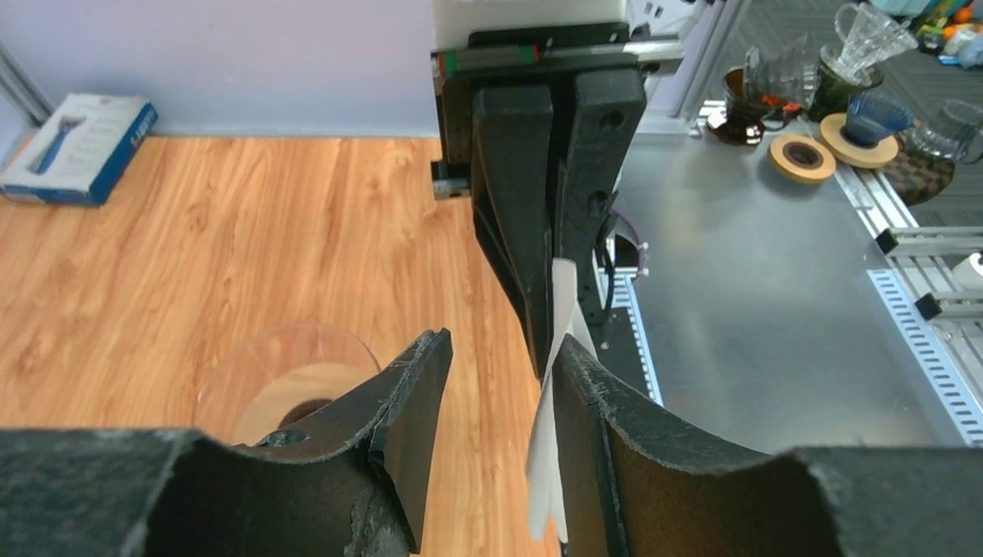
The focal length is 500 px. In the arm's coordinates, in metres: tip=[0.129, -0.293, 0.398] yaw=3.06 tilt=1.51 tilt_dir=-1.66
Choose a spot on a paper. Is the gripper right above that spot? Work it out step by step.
Paper: pixel (568, 313)
Spot straight below the gripper: (486, 545)
Gap right in the picture ~ 0.028 m
Gap up in the picture ~ 0.027 m
Picture right, in the arm's axes = (cos(yaw), sin(yaw)) = (cos(3.06), sin(3.06)) = (-0.997, 0.082)
Picture up, in the arm's axes = (-sin(yaw), cos(yaw)) = (-0.082, -0.997)
Move = gap right * picture right + gap up * picture up = 0.028 * (-0.997, 0.082) + 0.027 * (-0.082, -0.997) = (-0.030, -0.025) m
Goal = tip + move = (0.129, -0.293) + (-0.030, -0.025) = (0.099, -0.318) m
Distance to move = sqrt((-0.030)**2 + (-0.025)**2) = 0.039 m
Lined up (within 0.02 m)? 0.039 >= 0.02, so no
